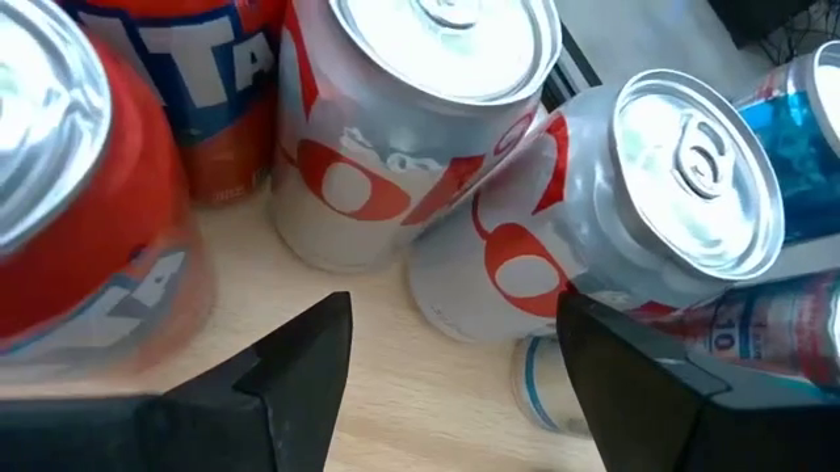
If a robot cleared objects in order of distance from the camera, farthest first, would the silver can at <544, 392> be cleared before the red can at <106, 275>?
A: yes
B: no
A
Does moving the red can at <106, 275> a short way to the left in the image take it farther from the silver can at <544, 392>?
A: no
B: yes
B
Suppose the gripper grabbed at its current spot and missed the silver can at <544, 392>; from the camera's view, was the silver can at <544, 392> to the left or right of the miss?
A: right
B: left
A
